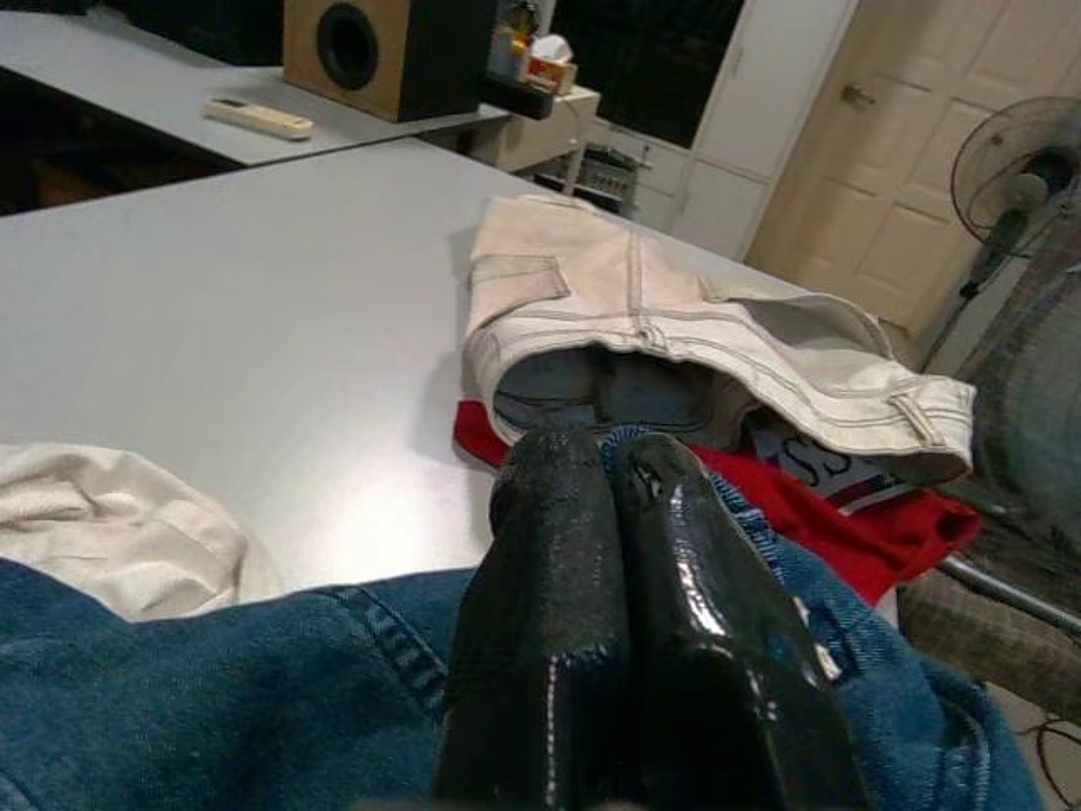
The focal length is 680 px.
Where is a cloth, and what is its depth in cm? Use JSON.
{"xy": [583, 313], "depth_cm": 44.9}
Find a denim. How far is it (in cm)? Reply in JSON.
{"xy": [301, 700], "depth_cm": 14.4}
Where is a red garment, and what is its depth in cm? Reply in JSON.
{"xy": [884, 544], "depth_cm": 43.2}
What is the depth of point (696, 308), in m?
0.47
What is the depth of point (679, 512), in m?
0.07
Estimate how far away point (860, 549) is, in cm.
43.1
